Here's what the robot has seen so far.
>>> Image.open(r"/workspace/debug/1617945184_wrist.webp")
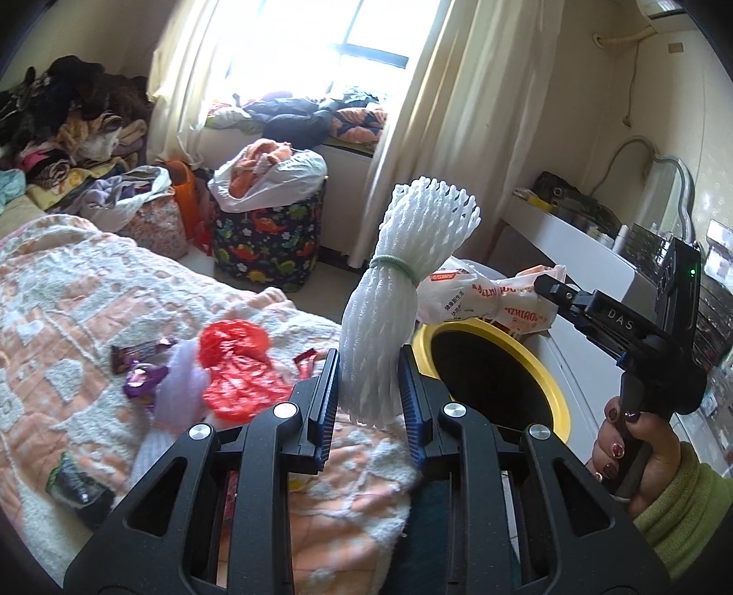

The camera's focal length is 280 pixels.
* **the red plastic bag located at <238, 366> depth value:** 200 mm
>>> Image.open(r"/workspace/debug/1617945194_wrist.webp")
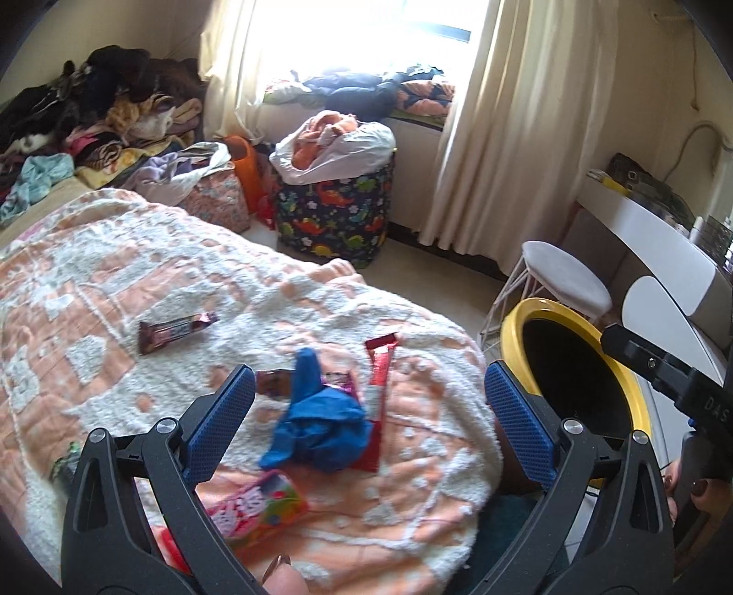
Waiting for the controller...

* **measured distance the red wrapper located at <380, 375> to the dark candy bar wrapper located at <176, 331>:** 177 mm
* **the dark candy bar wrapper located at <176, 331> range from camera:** 204 mm
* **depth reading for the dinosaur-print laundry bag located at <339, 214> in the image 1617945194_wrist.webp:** 1060 mm
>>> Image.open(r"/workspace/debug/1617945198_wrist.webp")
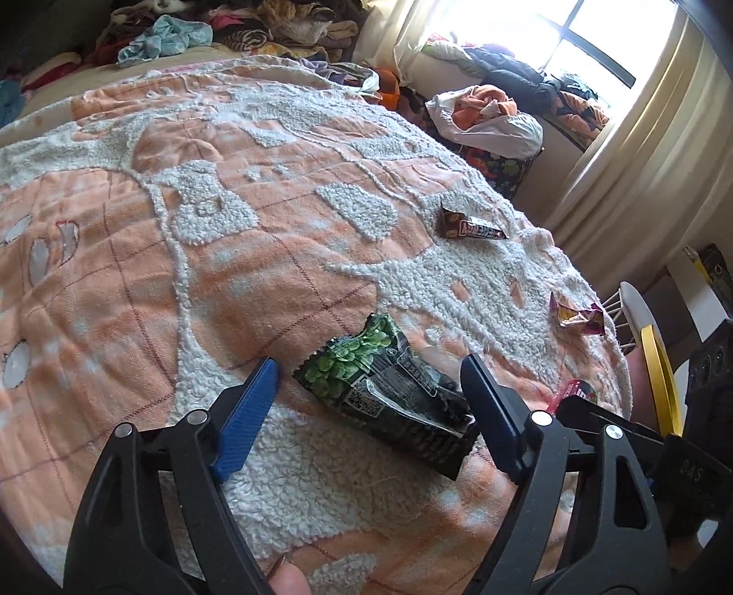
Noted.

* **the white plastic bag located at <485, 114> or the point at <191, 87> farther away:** the white plastic bag located at <485, 114>
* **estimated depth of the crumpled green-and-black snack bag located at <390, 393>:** 99 mm
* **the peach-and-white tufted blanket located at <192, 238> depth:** 126 mm
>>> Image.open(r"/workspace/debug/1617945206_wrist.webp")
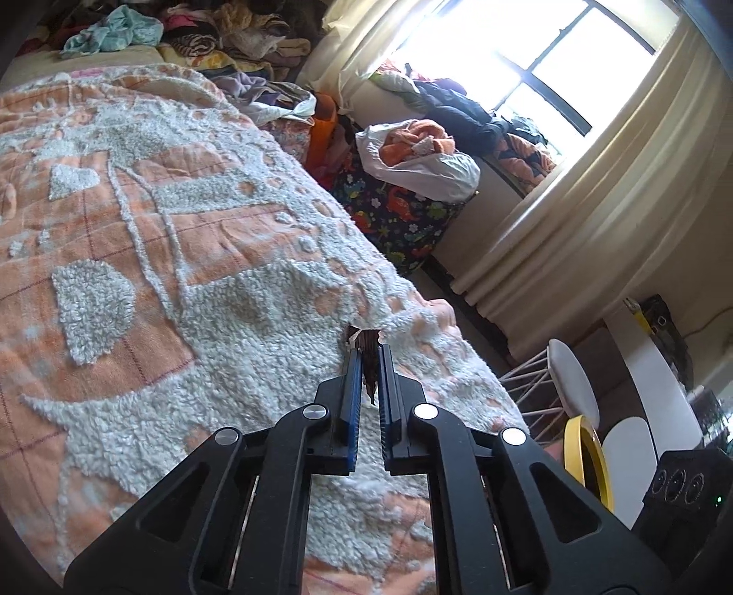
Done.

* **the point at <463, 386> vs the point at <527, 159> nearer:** the point at <463, 386>
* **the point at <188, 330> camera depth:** 118 mm
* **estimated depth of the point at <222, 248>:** 156 mm
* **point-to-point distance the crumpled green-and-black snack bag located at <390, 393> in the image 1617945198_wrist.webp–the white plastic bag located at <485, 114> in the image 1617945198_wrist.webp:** 1112 mm
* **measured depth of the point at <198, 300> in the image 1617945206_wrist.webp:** 126 mm
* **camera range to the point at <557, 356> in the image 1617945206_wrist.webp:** 688 mm
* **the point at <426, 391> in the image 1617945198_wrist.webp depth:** 104 mm
